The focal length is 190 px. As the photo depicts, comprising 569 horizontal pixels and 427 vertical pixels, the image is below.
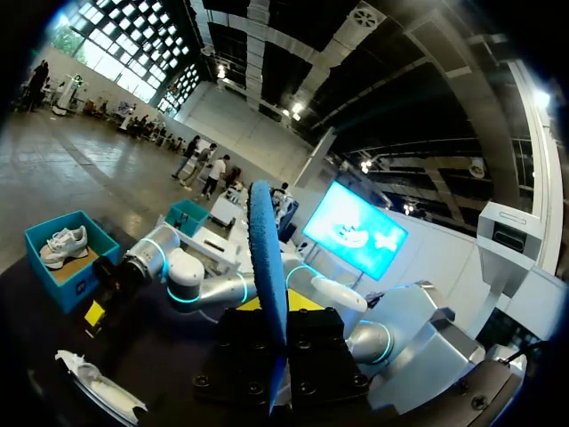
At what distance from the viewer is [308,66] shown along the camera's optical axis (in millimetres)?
3802

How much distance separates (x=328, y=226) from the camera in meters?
1.920

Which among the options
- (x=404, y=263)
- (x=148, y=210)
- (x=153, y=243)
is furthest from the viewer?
(x=148, y=210)

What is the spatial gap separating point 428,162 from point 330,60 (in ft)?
13.089

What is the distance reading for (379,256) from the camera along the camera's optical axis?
182.2cm

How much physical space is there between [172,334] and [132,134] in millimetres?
8872

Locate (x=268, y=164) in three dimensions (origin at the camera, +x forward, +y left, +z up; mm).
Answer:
(7457, 577, 2194)

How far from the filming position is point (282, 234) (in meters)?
4.281

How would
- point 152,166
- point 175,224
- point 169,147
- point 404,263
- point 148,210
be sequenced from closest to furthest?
point 175,224
point 404,263
point 148,210
point 152,166
point 169,147

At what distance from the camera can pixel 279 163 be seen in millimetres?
7452

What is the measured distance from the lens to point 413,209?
245.14 inches

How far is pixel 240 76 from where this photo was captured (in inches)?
233.31

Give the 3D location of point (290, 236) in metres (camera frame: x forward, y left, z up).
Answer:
(4.362, -0.167, -0.424)

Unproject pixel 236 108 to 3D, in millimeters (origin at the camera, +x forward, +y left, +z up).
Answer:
(7131, 2039, 4853)

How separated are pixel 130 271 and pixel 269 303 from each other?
42.7 cm

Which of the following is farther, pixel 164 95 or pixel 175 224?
pixel 164 95

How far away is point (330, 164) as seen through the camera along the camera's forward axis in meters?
7.352

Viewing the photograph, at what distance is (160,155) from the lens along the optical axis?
597.7 cm

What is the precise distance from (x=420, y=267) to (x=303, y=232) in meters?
1.889

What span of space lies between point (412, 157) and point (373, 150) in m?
1.537

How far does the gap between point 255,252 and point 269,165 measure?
7.717m

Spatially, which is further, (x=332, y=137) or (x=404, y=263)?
(x=332, y=137)

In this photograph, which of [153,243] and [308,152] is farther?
[308,152]
